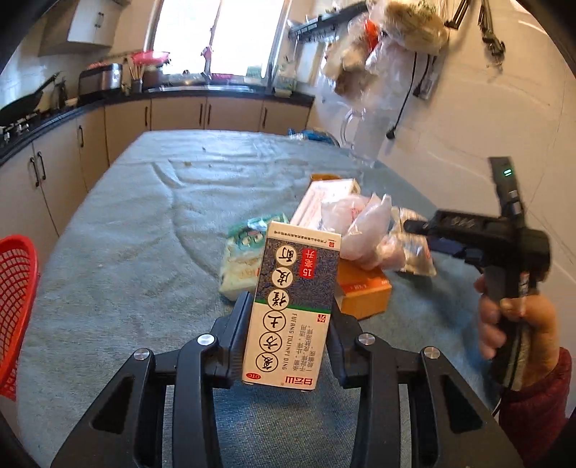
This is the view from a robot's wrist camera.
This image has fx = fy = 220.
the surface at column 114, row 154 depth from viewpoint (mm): 1101
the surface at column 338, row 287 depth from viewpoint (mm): 162
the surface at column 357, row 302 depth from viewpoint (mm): 162
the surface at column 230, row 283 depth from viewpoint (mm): 152
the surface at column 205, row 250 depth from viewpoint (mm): 192
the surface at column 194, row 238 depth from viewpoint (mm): 201
